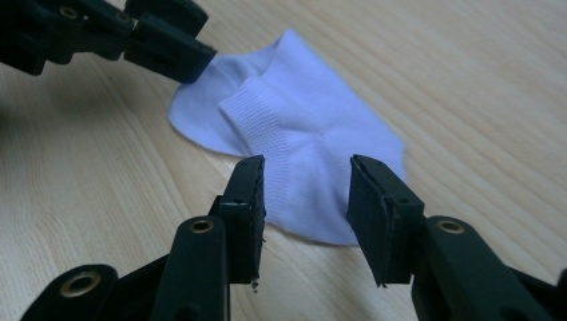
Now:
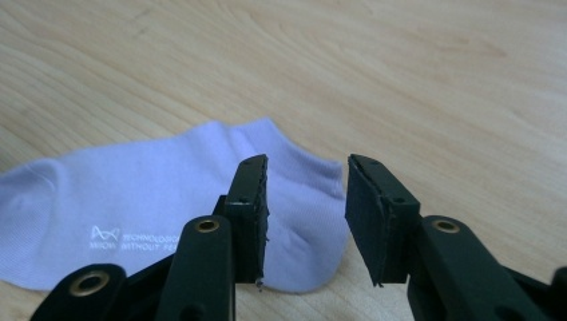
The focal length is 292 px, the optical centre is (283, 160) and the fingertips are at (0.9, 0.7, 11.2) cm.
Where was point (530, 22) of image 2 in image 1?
out of view
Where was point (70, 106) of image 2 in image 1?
[255, 28]
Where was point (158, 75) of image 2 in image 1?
[342, 17]
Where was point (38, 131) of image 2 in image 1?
[224, 43]
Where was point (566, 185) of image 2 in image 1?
out of view
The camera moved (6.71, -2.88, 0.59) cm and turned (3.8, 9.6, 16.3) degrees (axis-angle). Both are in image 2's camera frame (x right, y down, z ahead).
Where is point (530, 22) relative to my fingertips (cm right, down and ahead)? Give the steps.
Same point in image 1: out of view, so can't triangulate
Depth ≈ 21.4 cm
Right of the camera ≈ 18.3 cm
Down from the camera ≈ -10.2 cm
From the fingertips = (right, down, depth) - fingertips = (18.3, -10.2, 21.4) - (0.9, 0.7, 11.2) = (17.4, -10.9, 10.2) cm
Between the fingers? no
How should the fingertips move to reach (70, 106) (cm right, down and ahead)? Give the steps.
Same point in image 1: (255, 28)
Lens distortion: small
Without the rotation = (255, 28) rotated by (-3.8, -9.6, -16.3) degrees = (172, 66)
Parallax in x = 172 - 70 = 102 px
Pixels from centre = 172 - 283 = -111 px
Depth = (focal length · move right - pixels from centre · move ahead) / parallax = (292 · 6.71 - (-111) · 0.59) / 102 = (1959.32 - (-65.49)) / 102 = 2024.81 / 102 = 19.9 cm
Right of the camera ≈ -14.7 cm
Down from the camera ≈ -3.7 cm
From the fingertips = (right, down, depth) - fingertips = (-14.7, -3.7, 19.9) - (0.9, 0.7, 11.2) = (-15.6, -4.4, 8.7) cm
Between the fingers? no
